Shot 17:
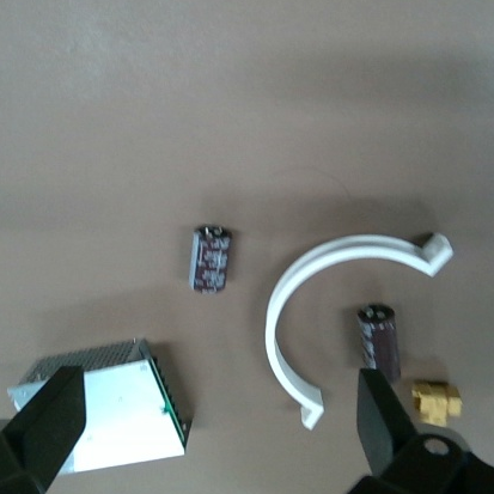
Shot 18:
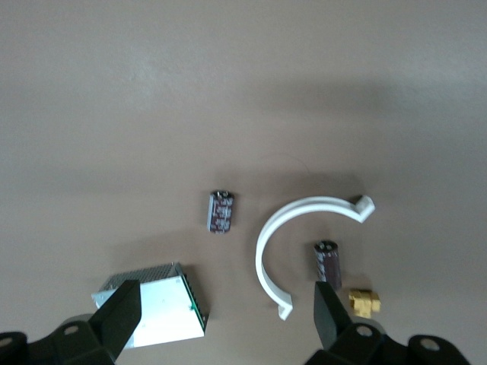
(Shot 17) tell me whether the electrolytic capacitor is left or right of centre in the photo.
right
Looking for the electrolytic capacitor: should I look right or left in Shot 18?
right
